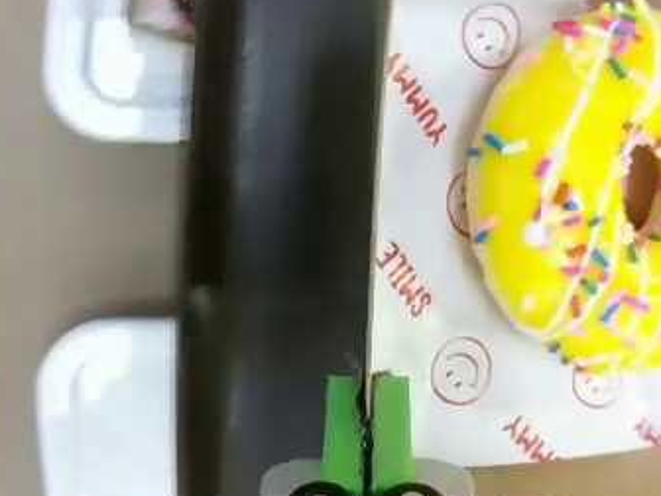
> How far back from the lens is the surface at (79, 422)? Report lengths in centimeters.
42 centimeters
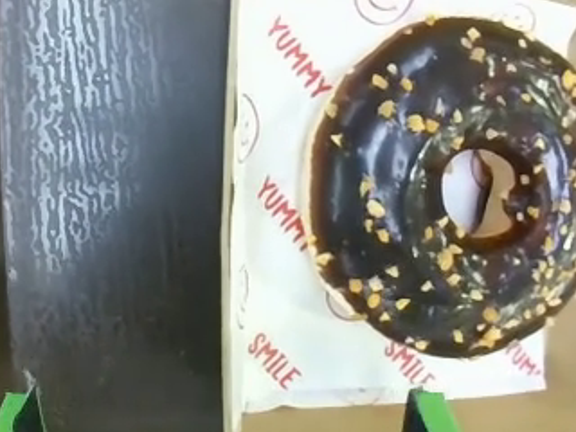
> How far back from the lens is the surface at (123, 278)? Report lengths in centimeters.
18 centimeters
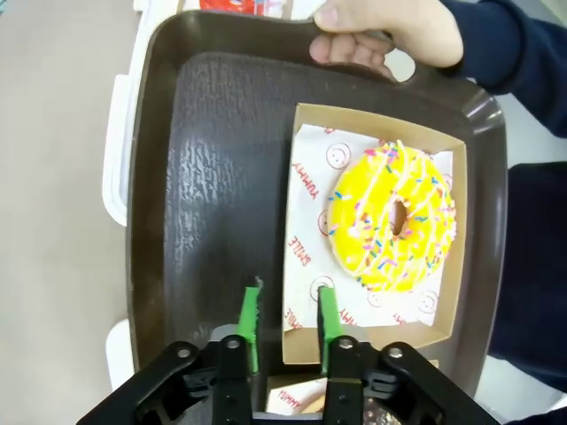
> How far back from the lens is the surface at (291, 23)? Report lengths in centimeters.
17 centimeters
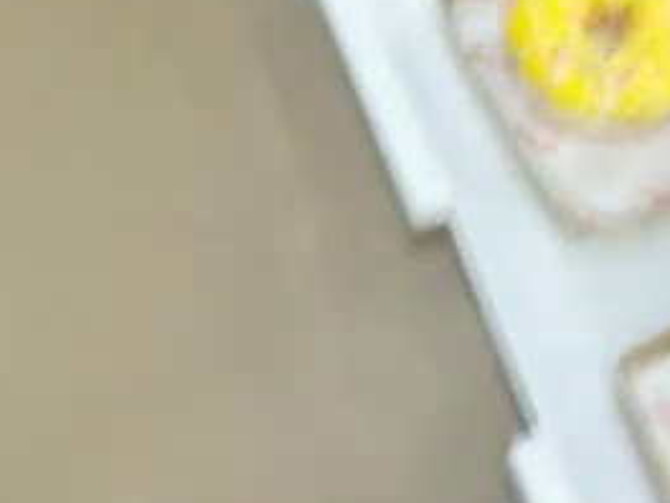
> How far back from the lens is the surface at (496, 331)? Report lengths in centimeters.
36 centimeters
